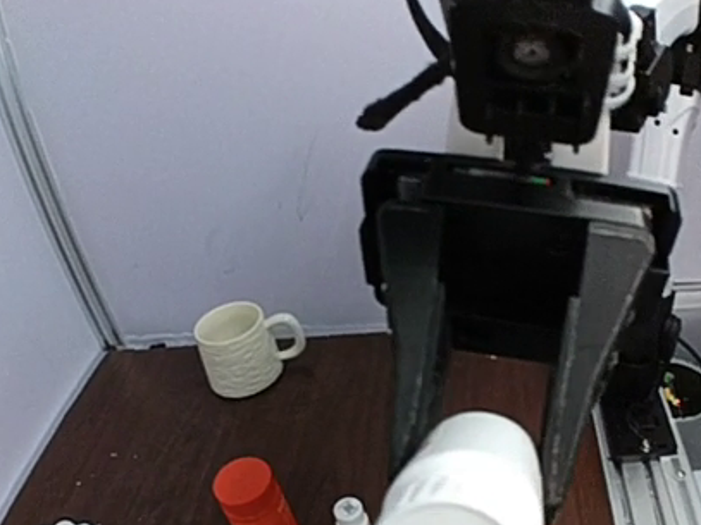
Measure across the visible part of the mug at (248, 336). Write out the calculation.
Physical span ≈ 11.6 cm
Edge pixels: (236, 302), (267, 386)
Span in pixels = √((267 - 236)² + (386 - 302)²) = 90 px
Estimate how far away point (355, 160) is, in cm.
70.1
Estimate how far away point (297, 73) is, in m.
0.636
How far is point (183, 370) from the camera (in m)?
0.775
